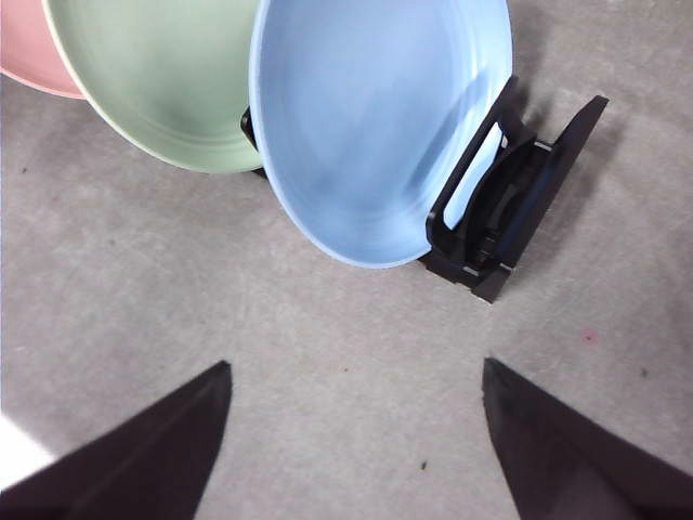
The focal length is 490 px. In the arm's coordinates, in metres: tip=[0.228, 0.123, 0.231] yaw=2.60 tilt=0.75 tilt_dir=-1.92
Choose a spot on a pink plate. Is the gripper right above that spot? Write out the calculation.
Pink plate: at (33, 62)
Where the gripper would land: (409, 417)
Gap right in the image ≈ -0.257 m
Gap up in the image ≈ 0.240 m
Image right, in the arm's axes = (cos(yaw), sin(yaw)) = (cos(2.60), sin(2.60)) = (-0.857, 0.516)
Image up, in the arm's axes = (-sin(yaw), cos(yaw)) = (-0.516, -0.857)
Move = gap right × image right + gap up × image up = -0.257 × (-0.857, 0.516) + 0.240 × (-0.516, -0.857) = (0.096, -0.338) m
New position = tip + move = (0.228, 0.123) + (0.096, -0.338) = (0.324, -0.215) m
Distance to move = √(0.096² + (-0.338)²) = 0.351 m
Lined up (within 0.02 m)? 0.351 ≥ 0.02, so no
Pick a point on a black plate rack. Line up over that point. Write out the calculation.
Black plate rack: at (474, 255)
Where the gripper would land: (409, 417)
Gap right in the image ≈ 0.047 m
Gap up in the image ≈ 0.098 m
Image right, in the arm's axes = (cos(yaw), sin(yaw)) = (cos(2.60), sin(2.60)) = (-0.857, 0.516)
Image up, in the arm's axes = (-sin(yaw), cos(yaw)) = (-0.516, -0.857)
Move = gap right × image right + gap up × image up = 0.047 × (-0.857, 0.516) + 0.098 × (-0.516, -0.857) = (-0.091, -0.060) m
New position = tip + move = (0.228, 0.123) + (-0.091, -0.060) = (0.137, 0.063) m
Distance to move = √((-0.091)² + (-0.060)²) = 0.109 m
Lined up before moving (within 0.02 m)? 0.109 ≥ 0.02, so no
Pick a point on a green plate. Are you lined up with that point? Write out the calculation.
Green plate: at (159, 67)
Where the gripper would land: (409, 417)
Gap right in the image ≈ -0.144 m
Gap up in the image ≈ 0.205 m
Image right, in the arm's axes = (cos(yaw), sin(yaw)) = (cos(2.60), sin(2.60)) = (-0.857, 0.516)
Image up, in the arm's axes = (-sin(yaw), cos(yaw)) = (-0.516, -0.857)
Move = gap right × image right + gap up × image up = -0.144 × (-0.857, 0.516) + 0.205 × (-0.516, -0.857) = (0.018, -0.250) m
New position = tip + move = (0.228, 0.123) + (0.018, -0.250) = (0.246, -0.127) m
Distance to move = √(0.018² + (-0.250)²) = 0.251 m
Lined up (within 0.02 m)? 0.251 ≥ 0.02, so no
